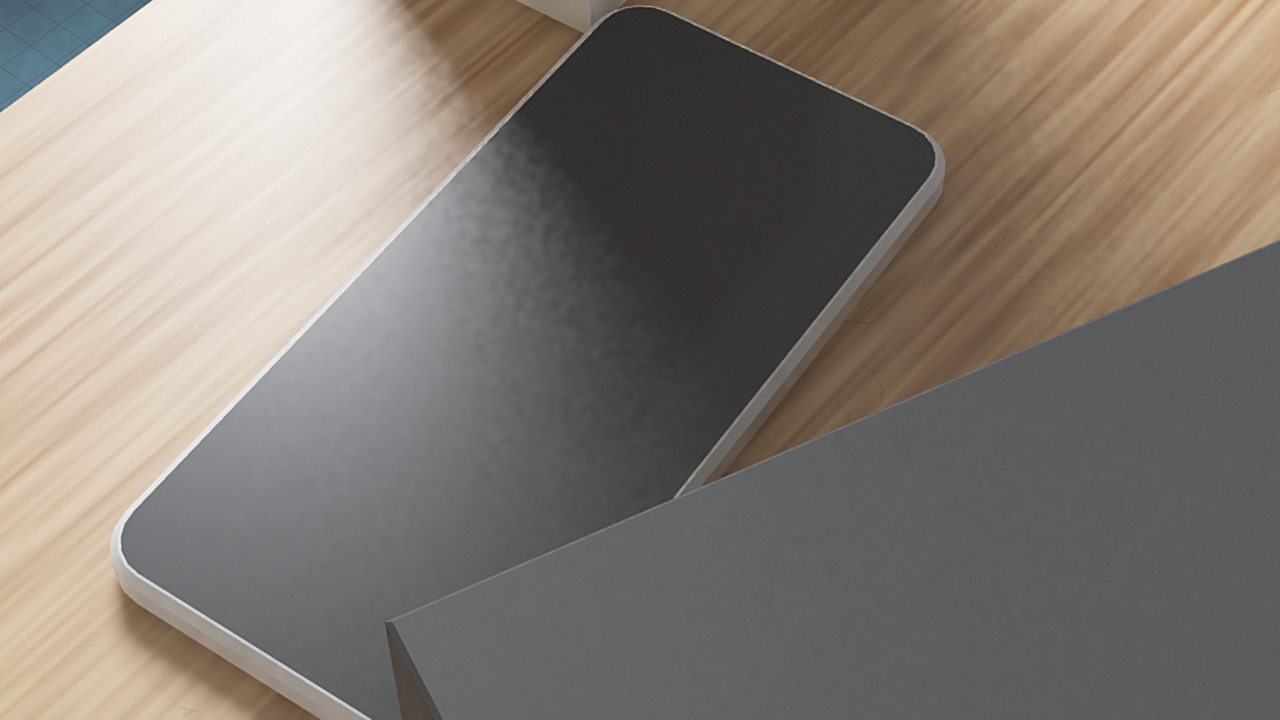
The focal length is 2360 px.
How much distance separates the camera from the phone seen at (531, 353)?
Options: 40.9 centimeters | 65.2 centimeters
Answer: 40.9 centimeters
Please identify which of the surface at (1021, 701) and the surface at (42, 100) is nearest the camera.
Options: the surface at (1021, 701) | the surface at (42, 100)
Answer: the surface at (1021, 701)
Measure the surface at (747, 171) to the phone seen at (531, 353), straight line.
Options: 5.7 centimeters | 9.8 centimeters
Answer: 5.7 centimeters
